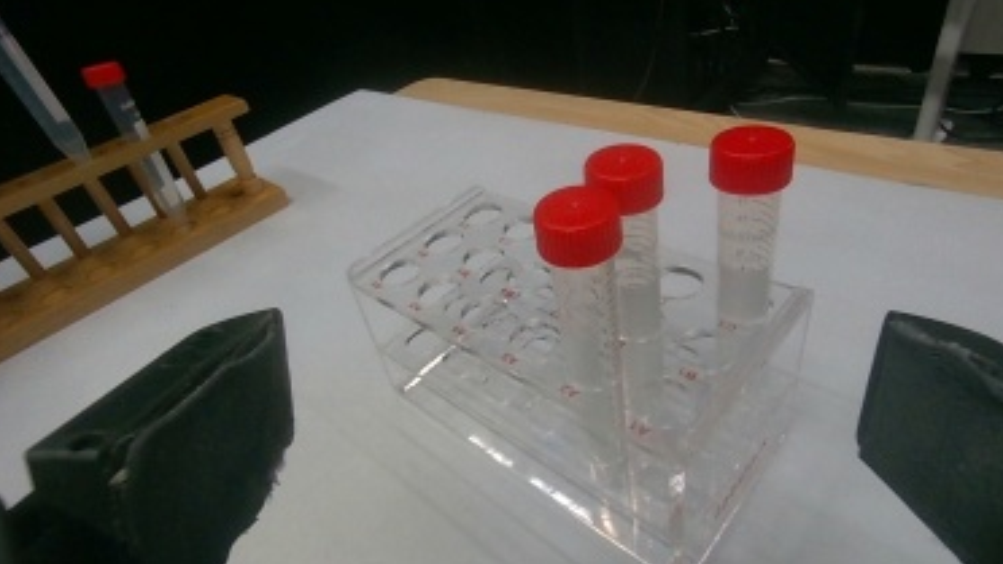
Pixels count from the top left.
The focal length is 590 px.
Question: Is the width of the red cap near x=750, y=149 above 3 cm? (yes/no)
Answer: no

